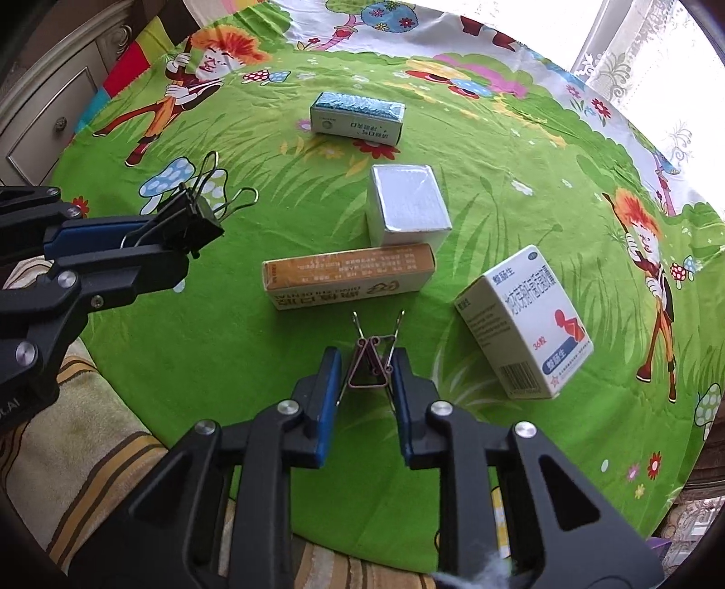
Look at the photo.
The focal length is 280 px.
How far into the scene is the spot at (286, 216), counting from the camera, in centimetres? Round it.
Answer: Approximately 17 centimetres.
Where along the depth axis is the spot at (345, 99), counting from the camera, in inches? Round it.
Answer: Estimated at 7 inches.
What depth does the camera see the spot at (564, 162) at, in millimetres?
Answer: 229 millimetres.
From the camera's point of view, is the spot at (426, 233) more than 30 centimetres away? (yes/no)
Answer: no
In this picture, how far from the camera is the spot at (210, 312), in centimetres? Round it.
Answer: I'd say 14 centimetres.
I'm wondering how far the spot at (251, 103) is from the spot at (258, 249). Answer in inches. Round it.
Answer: 7 inches
